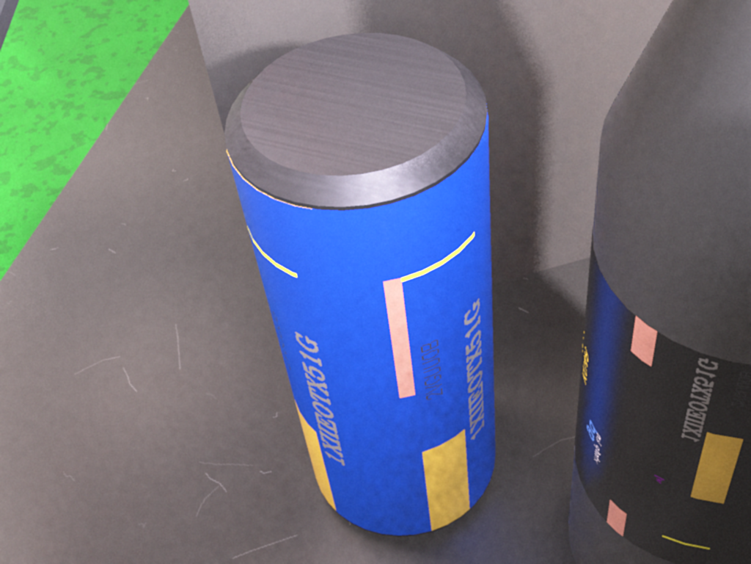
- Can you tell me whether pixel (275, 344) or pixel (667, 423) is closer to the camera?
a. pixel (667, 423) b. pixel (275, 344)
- a.
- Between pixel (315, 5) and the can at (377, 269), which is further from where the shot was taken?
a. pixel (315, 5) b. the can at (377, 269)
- a.
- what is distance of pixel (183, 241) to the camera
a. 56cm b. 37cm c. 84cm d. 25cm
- b.
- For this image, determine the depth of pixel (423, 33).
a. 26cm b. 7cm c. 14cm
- a.
